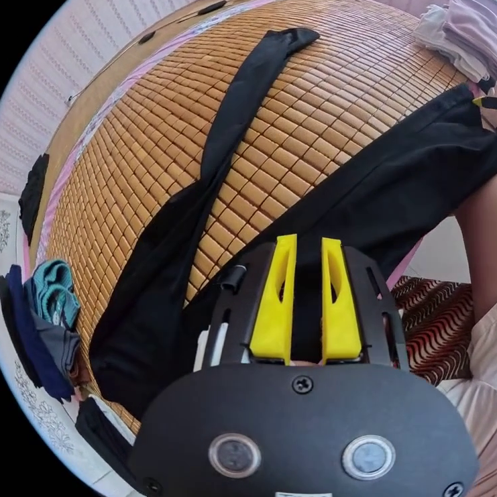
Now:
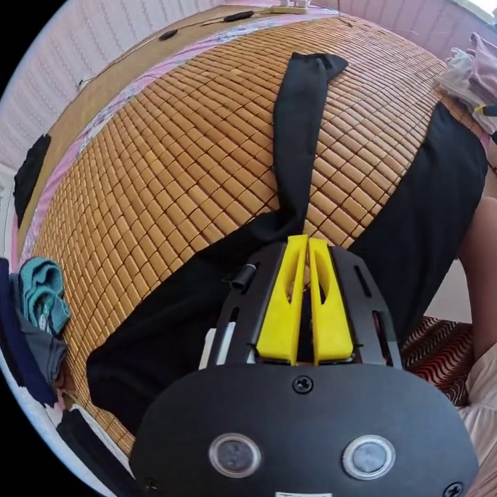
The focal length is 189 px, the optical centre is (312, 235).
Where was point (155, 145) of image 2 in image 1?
[139, 136]
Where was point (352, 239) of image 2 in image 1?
[316, 189]
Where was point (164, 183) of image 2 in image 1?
[147, 167]
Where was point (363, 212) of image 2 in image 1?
[327, 162]
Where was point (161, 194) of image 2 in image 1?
[145, 177]
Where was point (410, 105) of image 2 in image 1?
[381, 59]
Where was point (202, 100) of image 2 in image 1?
[178, 89]
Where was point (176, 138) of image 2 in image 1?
[156, 126]
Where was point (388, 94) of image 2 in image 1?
[357, 52]
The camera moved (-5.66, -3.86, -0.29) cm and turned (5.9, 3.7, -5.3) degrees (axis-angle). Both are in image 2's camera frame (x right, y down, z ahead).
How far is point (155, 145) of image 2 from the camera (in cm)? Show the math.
Same point in image 1: (139, 136)
Lens distortion: too large to triangulate
Estimated depth ~ 25.2 cm
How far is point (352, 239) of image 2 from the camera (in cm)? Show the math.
Same point in image 1: (316, 189)
Lens distortion: small
Without the rotation = (316, 189) rotated by (-5.9, -3.7, 5.3) degrees = (307, 209)
Disparity in x = 307 - 352 = -45 px
Pixels from centre = 307 - 312 = -5 px
Depth = (focal length * move right - pixels from centre * move ahead) / disparity = (189 * (-5.66) - (-5) * (-0.29)) / (-45) = (-1069.74 - 1.45) / (-45) = -1071.19 / (-45) = 23.8 cm
